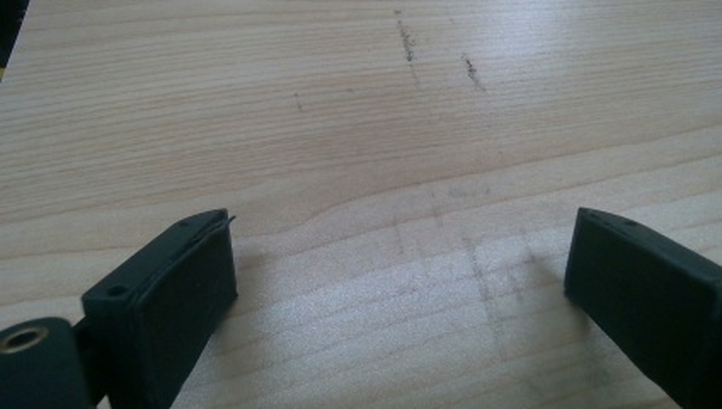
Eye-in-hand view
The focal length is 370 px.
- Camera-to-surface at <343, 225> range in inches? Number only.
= 4.3
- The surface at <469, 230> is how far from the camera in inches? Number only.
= 4.2
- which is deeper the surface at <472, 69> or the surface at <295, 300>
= surface at <472, 69>
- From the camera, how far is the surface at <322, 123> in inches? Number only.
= 5.0
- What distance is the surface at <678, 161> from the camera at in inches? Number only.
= 4.7
